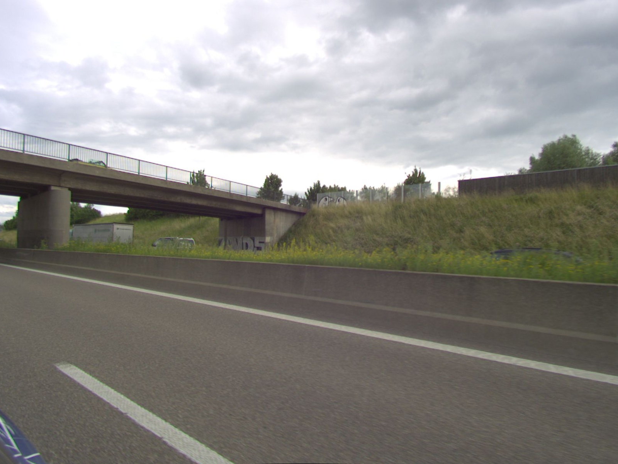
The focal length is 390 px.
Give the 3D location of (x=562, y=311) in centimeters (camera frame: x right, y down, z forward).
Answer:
(324, 99, 495)

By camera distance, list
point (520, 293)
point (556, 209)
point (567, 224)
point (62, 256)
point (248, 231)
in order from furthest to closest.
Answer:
1. point (248, 231)
2. point (556, 209)
3. point (567, 224)
4. point (62, 256)
5. point (520, 293)

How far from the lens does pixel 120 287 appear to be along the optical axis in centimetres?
1166

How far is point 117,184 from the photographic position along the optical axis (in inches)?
1103

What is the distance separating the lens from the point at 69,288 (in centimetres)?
1157

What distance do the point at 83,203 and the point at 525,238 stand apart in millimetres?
35228

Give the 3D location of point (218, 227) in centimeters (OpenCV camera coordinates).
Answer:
(-1381, -59, 5890)

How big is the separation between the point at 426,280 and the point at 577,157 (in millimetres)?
35324

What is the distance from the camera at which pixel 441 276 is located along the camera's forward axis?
6087 mm

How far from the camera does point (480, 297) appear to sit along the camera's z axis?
18.4ft

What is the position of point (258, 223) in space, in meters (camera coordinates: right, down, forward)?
(-5.63, -0.89, 43.35)

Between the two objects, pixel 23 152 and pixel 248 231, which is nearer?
pixel 23 152

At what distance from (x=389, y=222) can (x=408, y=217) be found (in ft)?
6.23

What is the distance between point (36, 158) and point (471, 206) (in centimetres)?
3278

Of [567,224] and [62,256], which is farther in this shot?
[567,224]

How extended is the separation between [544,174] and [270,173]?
158 feet

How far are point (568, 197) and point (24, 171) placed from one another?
37668 mm

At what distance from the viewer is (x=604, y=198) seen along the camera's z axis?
2813cm

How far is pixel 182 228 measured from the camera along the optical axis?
6768cm

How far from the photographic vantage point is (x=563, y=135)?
40777 millimetres

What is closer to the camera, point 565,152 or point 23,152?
point 23,152

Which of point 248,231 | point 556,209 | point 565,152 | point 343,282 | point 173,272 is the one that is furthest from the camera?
point 248,231

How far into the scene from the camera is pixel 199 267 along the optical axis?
1035 cm
